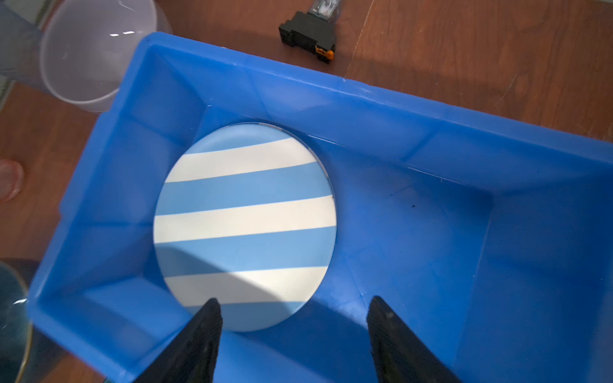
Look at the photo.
Input: What distance is the spot at pixel (544,300) from the camera at?
Options: 20 cm | 13 cm
Output: 13 cm
Input: What distance is the spot at pixel (41,127) from the camera at?
Options: 33 cm | 21 cm
Output: 33 cm
Input: What distance is the spot at pixel (361,258) from the camera at?
Options: 22 cm | 62 cm | 44 cm | 31 cm
Output: 22 cm
Input: What distance is the spot at pixel (421,250) from the camera at?
Options: 78 cm | 21 cm | 41 cm
Output: 21 cm
